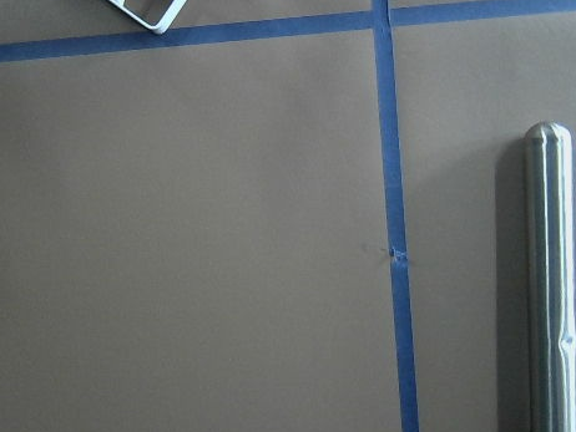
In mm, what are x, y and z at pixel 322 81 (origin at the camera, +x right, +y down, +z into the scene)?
(19, -75, 323)

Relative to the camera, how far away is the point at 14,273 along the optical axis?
33.3cm

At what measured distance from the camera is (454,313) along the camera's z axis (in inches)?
13.24

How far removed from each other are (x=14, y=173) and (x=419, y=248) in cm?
23.5

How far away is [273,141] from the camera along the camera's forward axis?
0.326m

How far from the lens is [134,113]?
32.5cm

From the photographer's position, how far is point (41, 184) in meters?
0.328

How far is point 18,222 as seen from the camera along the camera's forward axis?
33.0 centimetres

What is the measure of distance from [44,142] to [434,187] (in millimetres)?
222

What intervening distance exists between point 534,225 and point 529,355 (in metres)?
0.075

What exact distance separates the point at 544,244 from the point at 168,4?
0.802ft

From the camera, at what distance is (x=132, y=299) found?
1.099 feet

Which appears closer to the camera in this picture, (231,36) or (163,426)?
(231,36)

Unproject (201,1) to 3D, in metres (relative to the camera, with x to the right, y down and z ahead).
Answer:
(-0.048, -0.119, 0.318)

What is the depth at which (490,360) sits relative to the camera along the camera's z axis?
1.113 ft

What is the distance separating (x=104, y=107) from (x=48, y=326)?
0.131 m

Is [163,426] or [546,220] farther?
[163,426]

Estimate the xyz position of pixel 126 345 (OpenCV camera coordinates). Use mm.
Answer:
(-94, 75, 338)

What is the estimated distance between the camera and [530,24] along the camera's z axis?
1.050 ft

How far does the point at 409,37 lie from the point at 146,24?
0.475 feet
